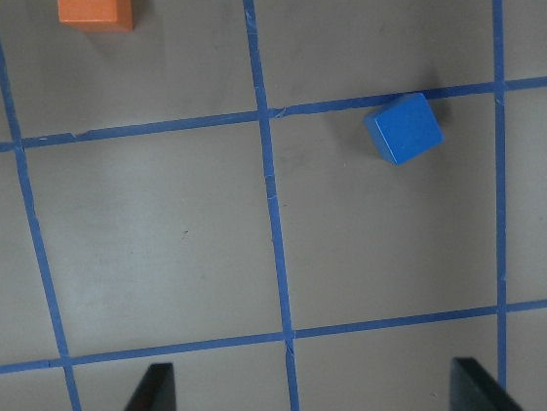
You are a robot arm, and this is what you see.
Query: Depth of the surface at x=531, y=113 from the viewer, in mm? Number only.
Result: 458
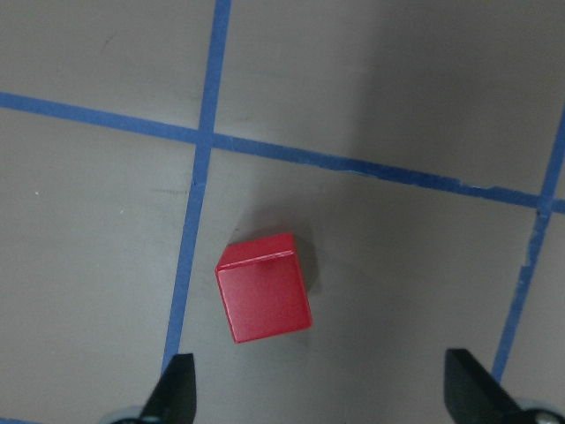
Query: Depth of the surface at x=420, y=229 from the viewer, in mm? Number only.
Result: 274
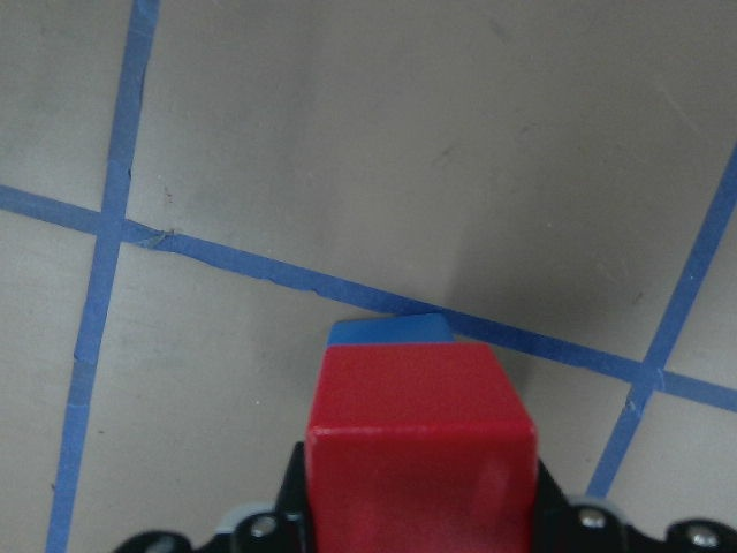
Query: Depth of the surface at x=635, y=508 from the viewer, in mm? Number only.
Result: 249
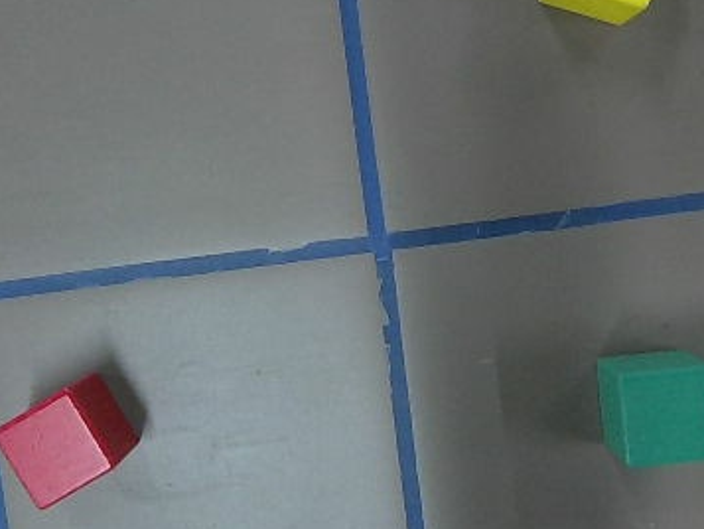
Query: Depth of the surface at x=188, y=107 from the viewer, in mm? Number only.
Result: 505
